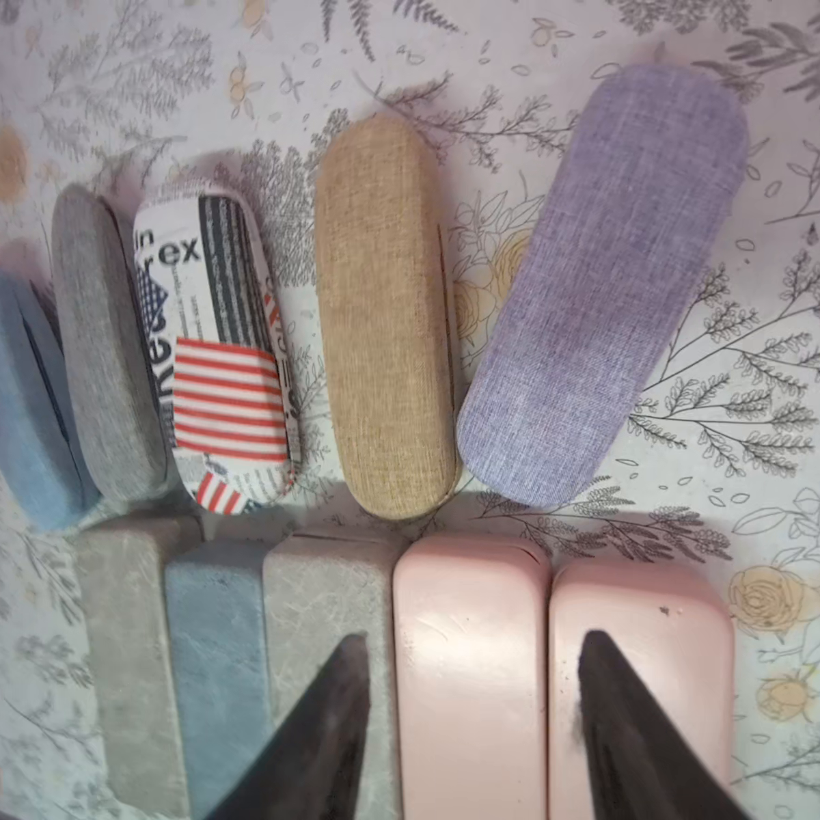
1. Need depth of the lilac woven-fabric case @ (650, 172) from the camera. Roughly is fine. Don't use digits.
Sixteen centimetres.
2. Need depth of the smooth pink rectangular case @ (468, 582) from the camera. Roughly is fine. Don't use digits.
Twenty centimetres.
3. Need depth of the tan woven-fabric case @ (381, 283) from the camera. Roughly is fine. Don't use digits.
Twenty centimetres.
4. Tell me if the tan woven-fabric case @ (381, 283) is wider than 9.2 centimetres. Answer yes or no.
No.
